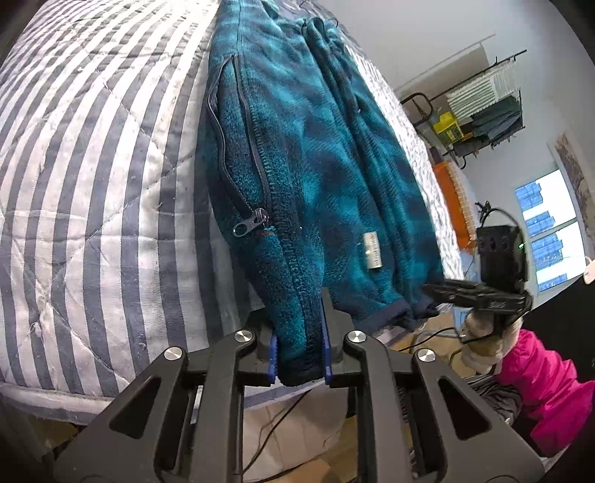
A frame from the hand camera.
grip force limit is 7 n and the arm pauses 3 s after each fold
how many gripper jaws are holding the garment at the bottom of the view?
two jaws
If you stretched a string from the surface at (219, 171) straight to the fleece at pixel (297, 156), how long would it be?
It comes to 5.8 centimeters.
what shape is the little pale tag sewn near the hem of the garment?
rectangular
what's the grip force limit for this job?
the grip force limit is 7 n.
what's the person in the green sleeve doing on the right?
the sleeve is bright pink, not green; they're holding a device
